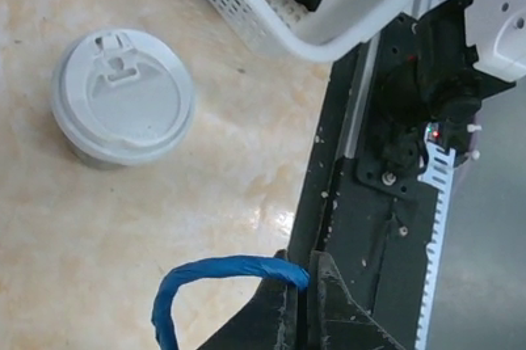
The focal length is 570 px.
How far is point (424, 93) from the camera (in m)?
0.48
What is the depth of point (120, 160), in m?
0.36
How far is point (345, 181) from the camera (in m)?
0.54
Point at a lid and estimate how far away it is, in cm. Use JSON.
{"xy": [122, 97], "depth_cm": 35.5}
